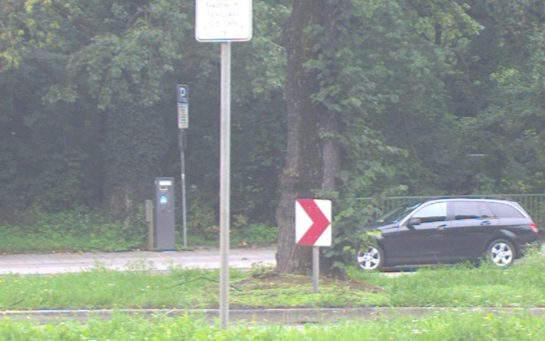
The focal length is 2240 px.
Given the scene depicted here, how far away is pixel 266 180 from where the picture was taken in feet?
182

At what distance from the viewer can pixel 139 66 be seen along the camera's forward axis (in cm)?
4788

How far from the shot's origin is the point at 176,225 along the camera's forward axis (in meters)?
49.3

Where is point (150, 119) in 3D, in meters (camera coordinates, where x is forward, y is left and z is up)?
(52.19, 2.82, 1.18)

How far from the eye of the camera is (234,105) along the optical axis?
5222 cm

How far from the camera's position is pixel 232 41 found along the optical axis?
50268mm

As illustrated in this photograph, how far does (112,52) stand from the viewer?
4934 cm

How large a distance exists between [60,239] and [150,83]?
4.30m

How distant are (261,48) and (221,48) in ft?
14.6

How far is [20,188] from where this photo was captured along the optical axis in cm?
5311

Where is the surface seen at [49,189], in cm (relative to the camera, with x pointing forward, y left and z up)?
(5316, 527, -43)

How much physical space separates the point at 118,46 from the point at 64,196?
5.43 metres

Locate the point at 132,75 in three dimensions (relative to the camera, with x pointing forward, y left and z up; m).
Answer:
(47.80, 2.97, 2.00)

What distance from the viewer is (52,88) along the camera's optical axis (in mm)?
52557

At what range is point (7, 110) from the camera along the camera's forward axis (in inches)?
2073

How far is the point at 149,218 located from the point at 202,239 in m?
2.02

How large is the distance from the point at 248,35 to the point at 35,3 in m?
4.64
